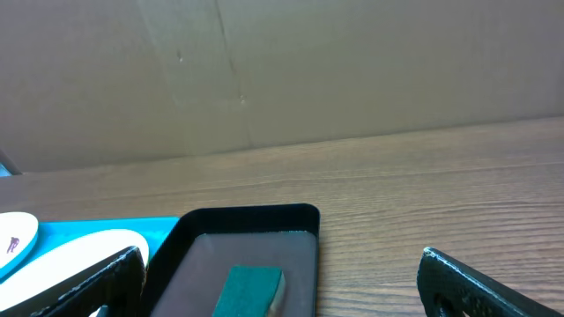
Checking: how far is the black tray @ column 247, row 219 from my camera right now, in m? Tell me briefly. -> Estimated at 0.383 metres.
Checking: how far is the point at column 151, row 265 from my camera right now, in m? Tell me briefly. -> Estimated at 0.316 metres.
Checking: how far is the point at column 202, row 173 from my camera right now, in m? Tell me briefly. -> Estimated at 0.587 metres.
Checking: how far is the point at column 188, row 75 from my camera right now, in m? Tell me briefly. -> Estimated at 0.594 metres.
